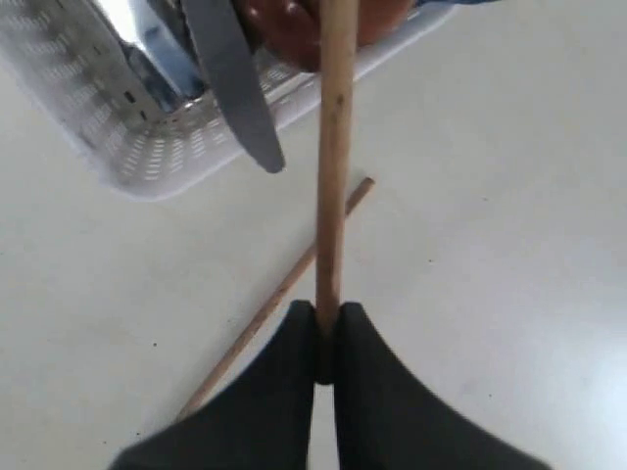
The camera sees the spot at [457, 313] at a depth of 13.4 in.
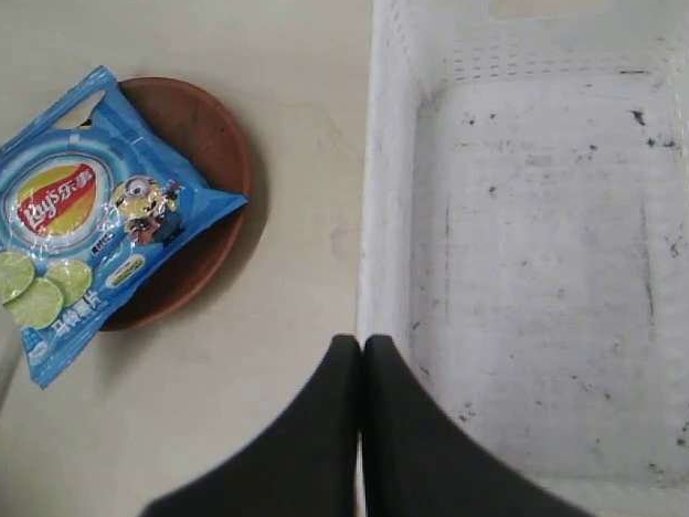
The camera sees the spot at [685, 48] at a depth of 10.4 in.
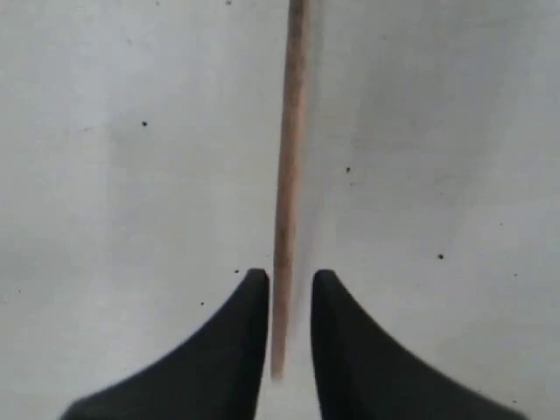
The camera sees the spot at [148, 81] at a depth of 5.1 in.
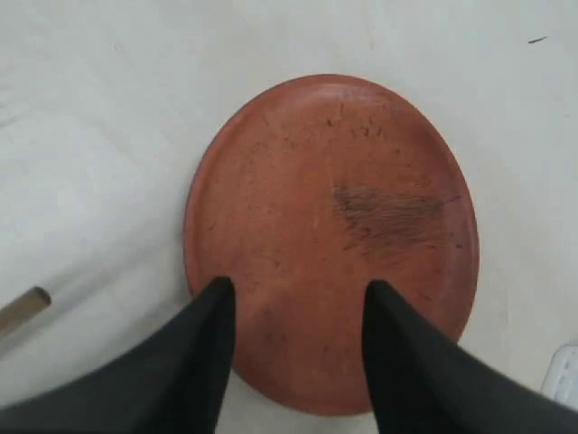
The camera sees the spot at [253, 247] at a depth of 7.3 in.
